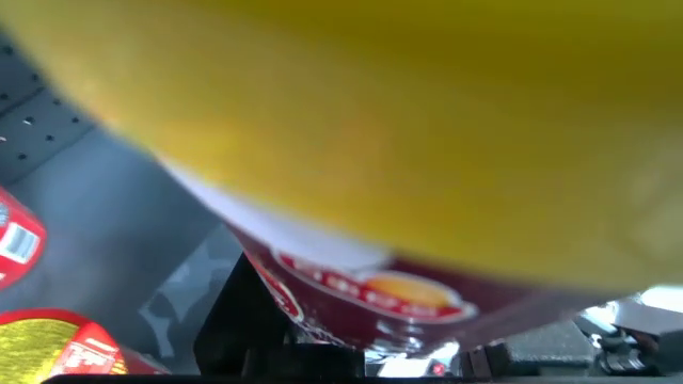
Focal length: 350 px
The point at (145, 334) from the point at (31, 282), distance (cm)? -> Roughly 10 cm.
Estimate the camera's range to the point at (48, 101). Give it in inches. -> Roughly 11 in.
